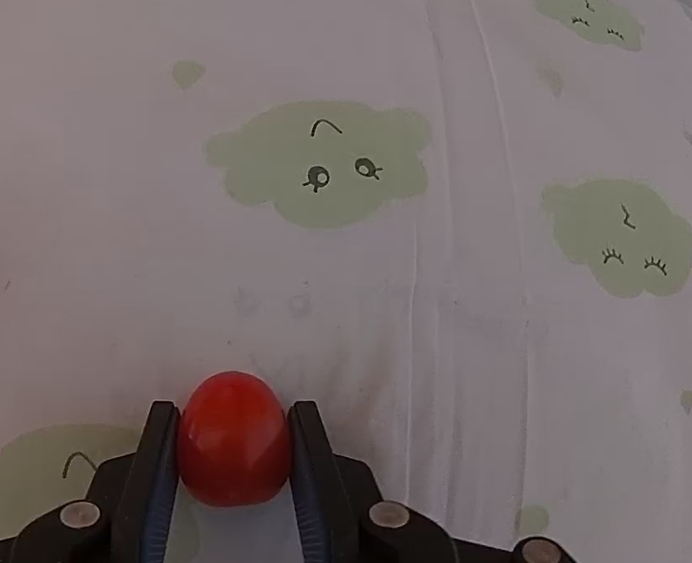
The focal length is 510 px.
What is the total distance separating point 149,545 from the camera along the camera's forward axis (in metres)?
0.07

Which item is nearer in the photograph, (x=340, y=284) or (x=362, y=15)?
(x=340, y=284)

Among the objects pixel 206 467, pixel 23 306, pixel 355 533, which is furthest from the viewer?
pixel 23 306

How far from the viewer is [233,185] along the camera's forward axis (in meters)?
0.14

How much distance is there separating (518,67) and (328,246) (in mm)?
110

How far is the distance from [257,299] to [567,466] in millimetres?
99

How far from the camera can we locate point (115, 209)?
0.13m

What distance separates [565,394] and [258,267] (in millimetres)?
95

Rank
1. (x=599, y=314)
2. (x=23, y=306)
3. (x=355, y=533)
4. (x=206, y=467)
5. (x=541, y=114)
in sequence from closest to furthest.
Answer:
(x=355, y=533) → (x=206, y=467) → (x=23, y=306) → (x=599, y=314) → (x=541, y=114)

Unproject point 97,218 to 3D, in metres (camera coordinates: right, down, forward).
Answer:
(-0.070, -0.018, 0.132)

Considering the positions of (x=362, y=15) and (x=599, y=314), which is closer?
(x=599, y=314)

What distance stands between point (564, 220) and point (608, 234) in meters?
0.02

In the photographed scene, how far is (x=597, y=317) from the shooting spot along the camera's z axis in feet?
0.48

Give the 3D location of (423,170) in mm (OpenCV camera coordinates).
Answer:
(24, -33, 154)

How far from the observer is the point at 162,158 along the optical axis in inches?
5.59

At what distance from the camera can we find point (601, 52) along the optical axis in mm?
194

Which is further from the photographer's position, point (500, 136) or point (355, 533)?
point (500, 136)

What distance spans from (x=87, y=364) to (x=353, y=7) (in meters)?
0.16

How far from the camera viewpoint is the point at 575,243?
0.15 metres

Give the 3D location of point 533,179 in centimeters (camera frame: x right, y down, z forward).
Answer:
(6.3, -3.3, 16.0)

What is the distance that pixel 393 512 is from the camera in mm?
81

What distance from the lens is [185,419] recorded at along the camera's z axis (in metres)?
0.10
